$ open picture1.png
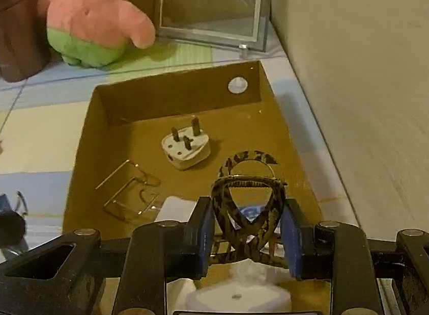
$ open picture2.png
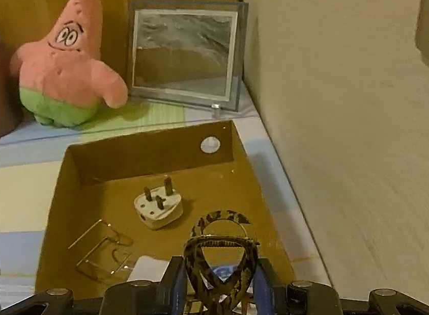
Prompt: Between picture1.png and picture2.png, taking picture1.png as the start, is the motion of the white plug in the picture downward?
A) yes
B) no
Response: A

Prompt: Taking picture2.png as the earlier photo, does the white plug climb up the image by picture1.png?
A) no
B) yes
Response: B

